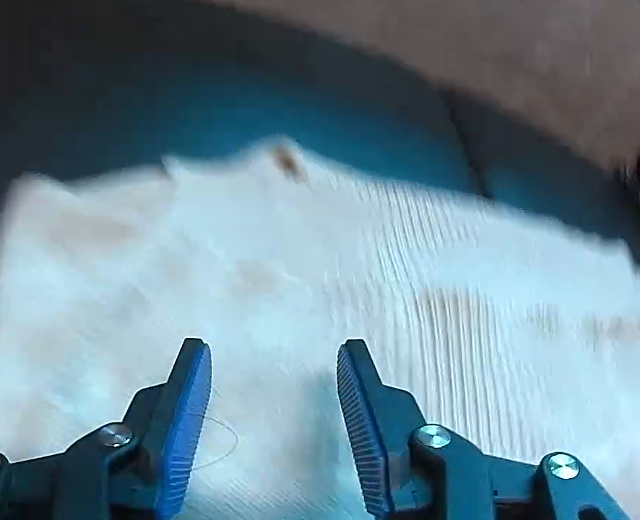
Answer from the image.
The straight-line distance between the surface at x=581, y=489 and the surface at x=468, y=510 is 1 in.
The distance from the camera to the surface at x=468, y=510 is 2 in.
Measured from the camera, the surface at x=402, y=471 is 3 in away.
